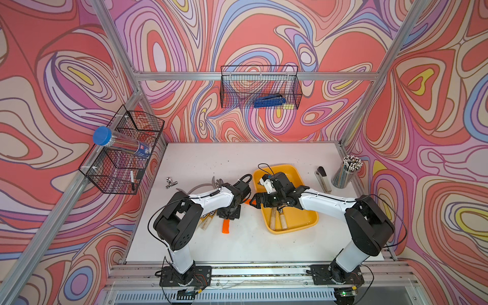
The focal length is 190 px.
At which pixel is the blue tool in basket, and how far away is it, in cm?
(278, 99), 88.1 cm
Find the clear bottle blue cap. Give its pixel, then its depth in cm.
(103, 136), 63.4 cm
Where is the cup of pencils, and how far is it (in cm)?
(350, 164), 88.3 cm
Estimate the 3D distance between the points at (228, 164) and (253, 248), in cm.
49.1
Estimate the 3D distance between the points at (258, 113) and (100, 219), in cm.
90.7
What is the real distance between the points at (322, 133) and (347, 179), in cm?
38.8
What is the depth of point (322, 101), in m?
1.04
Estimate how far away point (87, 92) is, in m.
0.66
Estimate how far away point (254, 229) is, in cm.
87.0
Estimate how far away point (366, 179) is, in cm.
103.3
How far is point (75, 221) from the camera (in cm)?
61.4
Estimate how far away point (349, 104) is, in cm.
106.5
